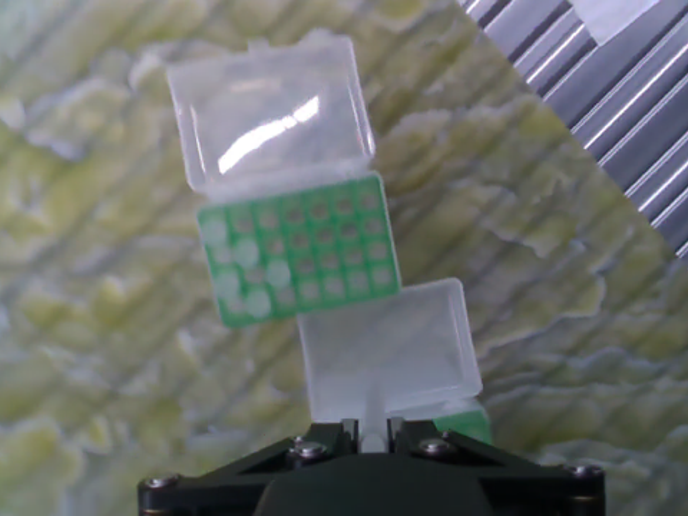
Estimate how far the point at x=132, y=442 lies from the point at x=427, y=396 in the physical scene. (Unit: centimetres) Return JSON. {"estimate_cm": 28.0}
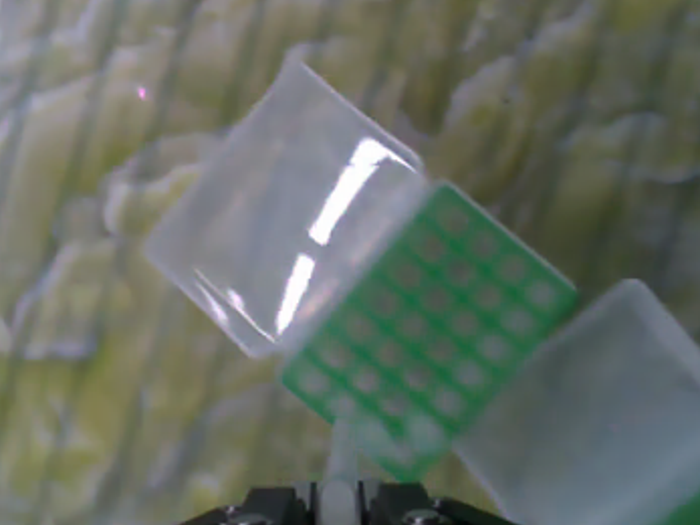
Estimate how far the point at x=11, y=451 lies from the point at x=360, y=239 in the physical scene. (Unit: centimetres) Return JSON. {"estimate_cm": 25.4}
